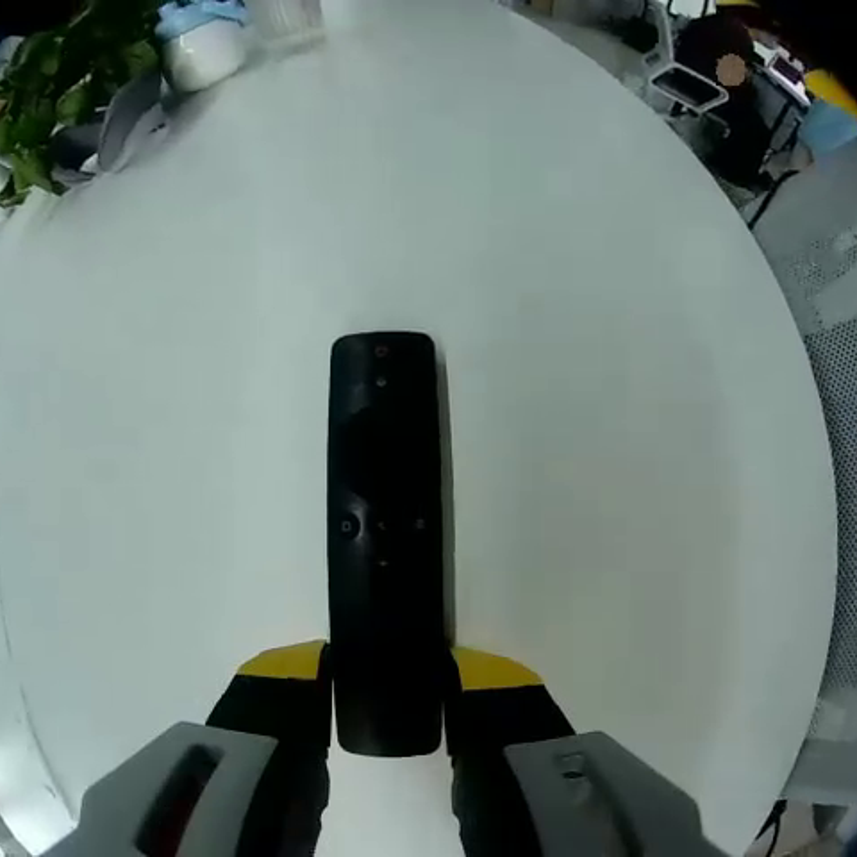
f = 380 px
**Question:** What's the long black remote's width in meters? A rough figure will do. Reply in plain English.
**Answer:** I'd estimate 0.03 meters.

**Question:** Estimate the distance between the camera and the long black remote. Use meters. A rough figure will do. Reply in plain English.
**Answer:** I'd estimate 0.11 meters.

